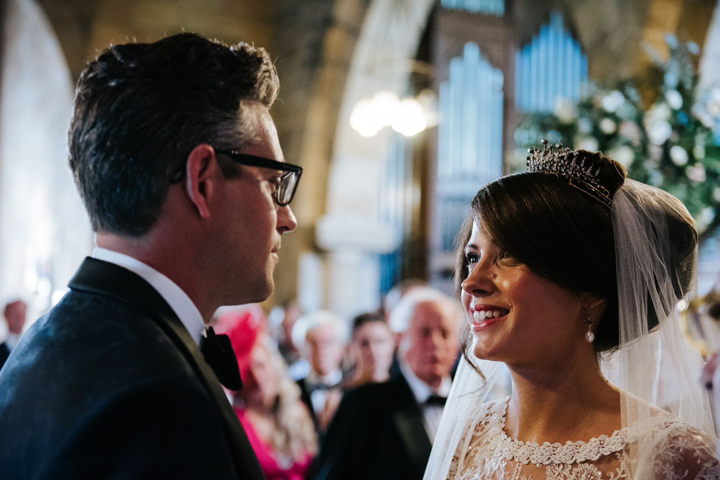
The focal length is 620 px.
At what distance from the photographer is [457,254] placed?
1898mm

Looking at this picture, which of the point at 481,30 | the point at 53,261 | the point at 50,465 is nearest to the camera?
the point at 50,465

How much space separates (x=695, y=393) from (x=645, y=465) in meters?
0.30

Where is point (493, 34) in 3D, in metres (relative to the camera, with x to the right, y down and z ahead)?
(2.10, -3.24, 9.76)

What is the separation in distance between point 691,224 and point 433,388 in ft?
5.22

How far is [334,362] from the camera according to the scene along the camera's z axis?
4.73m

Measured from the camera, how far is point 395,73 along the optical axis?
7.83m

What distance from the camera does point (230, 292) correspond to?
133 cm

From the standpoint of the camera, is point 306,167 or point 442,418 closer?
point 442,418

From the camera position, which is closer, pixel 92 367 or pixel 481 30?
pixel 92 367

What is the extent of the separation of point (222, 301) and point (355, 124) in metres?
5.00

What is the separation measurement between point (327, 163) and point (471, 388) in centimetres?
627

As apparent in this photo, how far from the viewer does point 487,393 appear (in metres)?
1.99

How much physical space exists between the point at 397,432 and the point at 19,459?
1.73 m

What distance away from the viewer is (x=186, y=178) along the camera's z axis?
1.23m

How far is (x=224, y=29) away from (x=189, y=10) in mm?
480

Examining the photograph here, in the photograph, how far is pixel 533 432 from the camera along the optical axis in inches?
64.5

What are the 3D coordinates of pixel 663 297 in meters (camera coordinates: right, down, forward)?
(0.80, 0.15, 1.63)

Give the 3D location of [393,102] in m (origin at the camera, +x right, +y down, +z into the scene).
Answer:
(0.32, -1.32, 5.97)

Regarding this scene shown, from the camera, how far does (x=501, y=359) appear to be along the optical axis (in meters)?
1.58

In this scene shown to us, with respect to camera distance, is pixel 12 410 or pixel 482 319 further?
pixel 482 319

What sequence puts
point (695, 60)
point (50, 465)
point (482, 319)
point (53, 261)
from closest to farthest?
point (50, 465) → point (482, 319) → point (695, 60) → point (53, 261)

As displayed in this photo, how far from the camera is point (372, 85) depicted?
796 cm
